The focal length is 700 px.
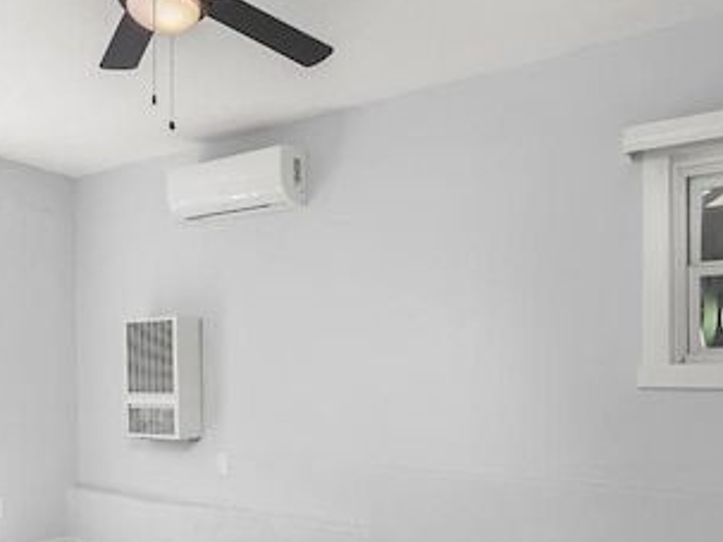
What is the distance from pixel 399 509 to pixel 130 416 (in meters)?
1.83

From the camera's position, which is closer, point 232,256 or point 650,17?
point 650,17

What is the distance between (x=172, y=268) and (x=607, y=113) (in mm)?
2568

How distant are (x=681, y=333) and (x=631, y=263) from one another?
33 centimetres

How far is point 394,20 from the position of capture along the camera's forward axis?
285cm

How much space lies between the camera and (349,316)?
11.8 ft

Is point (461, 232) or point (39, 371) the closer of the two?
point (461, 232)

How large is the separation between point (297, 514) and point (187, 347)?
116 centimetres

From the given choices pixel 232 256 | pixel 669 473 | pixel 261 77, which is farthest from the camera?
pixel 232 256

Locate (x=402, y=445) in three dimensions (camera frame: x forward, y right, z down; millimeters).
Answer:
(3356, 191, 859)

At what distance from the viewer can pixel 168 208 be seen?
430 centimetres

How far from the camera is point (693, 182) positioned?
9.62ft

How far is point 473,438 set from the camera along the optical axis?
3181 mm

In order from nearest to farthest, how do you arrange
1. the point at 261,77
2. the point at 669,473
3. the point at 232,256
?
the point at 669,473 → the point at 261,77 → the point at 232,256

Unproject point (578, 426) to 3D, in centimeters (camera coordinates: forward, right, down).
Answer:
(295, 90, 66)

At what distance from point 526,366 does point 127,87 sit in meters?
2.25

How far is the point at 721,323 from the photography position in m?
2.83

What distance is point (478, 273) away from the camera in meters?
3.25

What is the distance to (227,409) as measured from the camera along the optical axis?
394cm

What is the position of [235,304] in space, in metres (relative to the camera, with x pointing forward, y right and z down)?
(4.01, -0.74, 0.20)

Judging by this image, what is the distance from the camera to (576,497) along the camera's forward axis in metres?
2.89

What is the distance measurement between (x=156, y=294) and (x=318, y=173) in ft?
4.48
